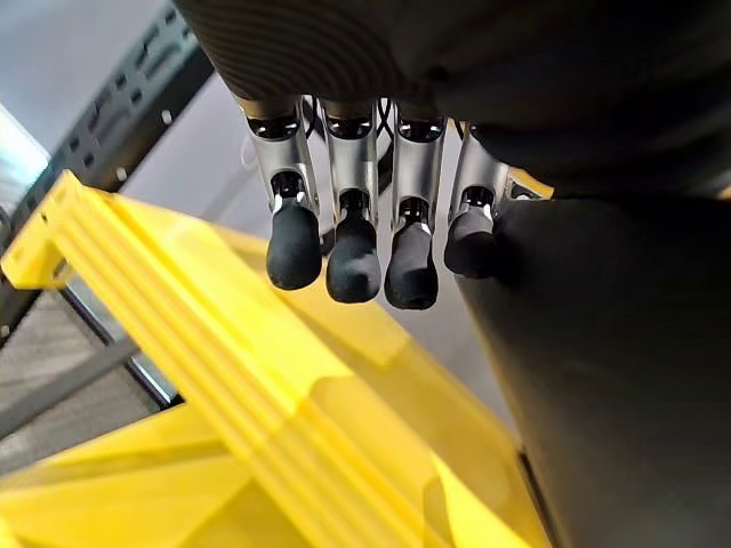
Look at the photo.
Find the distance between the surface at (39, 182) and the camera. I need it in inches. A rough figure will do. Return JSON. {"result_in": 11}
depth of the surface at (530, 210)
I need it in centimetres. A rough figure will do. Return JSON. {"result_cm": 10}
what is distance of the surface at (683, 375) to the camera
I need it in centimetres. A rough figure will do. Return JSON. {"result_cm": 6}
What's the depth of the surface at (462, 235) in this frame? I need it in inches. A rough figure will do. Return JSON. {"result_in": 5}
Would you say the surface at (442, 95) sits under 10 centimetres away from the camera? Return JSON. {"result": true}
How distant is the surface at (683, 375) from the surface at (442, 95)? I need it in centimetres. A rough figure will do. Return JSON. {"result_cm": 7}
